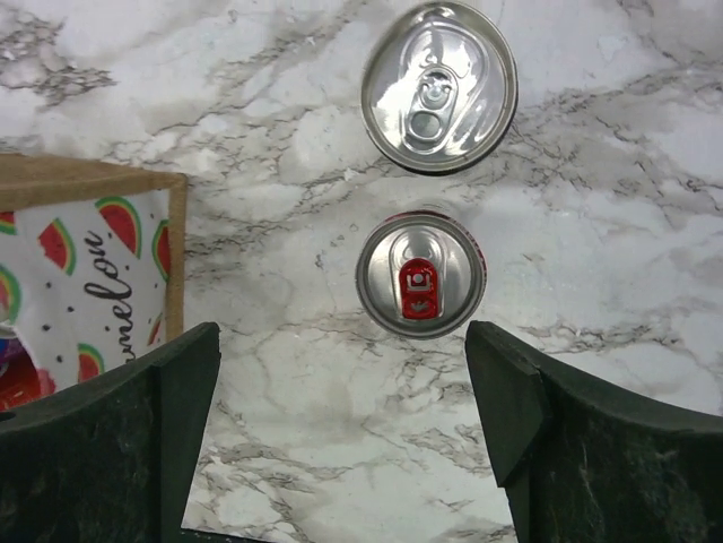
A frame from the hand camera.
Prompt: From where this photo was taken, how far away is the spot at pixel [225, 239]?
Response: 33.3 centimetres.

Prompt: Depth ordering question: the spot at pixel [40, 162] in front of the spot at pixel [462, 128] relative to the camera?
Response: No.

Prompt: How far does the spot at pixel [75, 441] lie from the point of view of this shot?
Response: 7.1 centimetres.

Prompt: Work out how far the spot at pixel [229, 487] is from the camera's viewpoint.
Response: 37.7 centimetres.

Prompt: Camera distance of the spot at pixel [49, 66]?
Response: 33.1 centimetres.

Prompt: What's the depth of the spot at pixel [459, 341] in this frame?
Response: 31.6 centimetres.

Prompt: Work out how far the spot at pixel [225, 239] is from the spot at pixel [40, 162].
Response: 13.6 centimetres.

